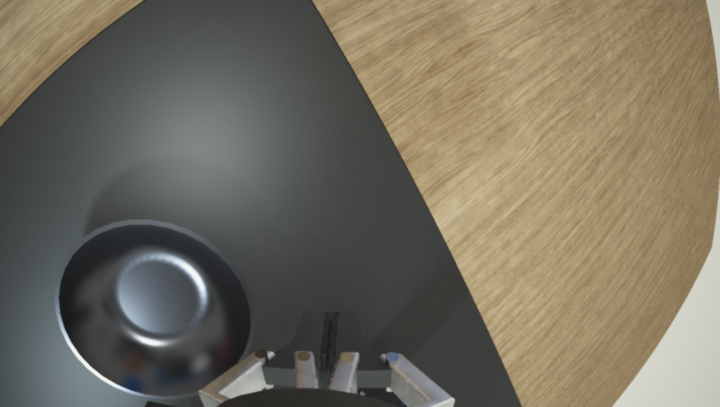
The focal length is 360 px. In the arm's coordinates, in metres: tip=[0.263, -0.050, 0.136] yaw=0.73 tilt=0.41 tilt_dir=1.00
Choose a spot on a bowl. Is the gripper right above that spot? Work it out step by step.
Bowl: at (154, 308)
Going straight down, the gripper lands at: (280, 233)
Error right in the image ≈ -0.097 m
Error up in the image ≈ -0.042 m
Image right, in the arm's axes = (cos(yaw), sin(yaw)) = (cos(0.73), sin(0.73)) = (0.745, 0.667)
Image up, in the arm's axes = (-sin(yaw), cos(yaw)) = (-0.667, 0.745)
Move = error right × image right + error up × image up = -0.097 × (0.745, 0.667) + (-0.042) × (-0.667, 0.745) = (-0.044, -0.096) m
New position = tip + move = (0.263, -0.050) + (-0.044, -0.096) = (0.219, -0.146) m
Distance to move = √((-0.044)² + (-0.096)²) = 0.106 m
Lined up (within 0.02 m)? 0.106 ≥ 0.02, so no
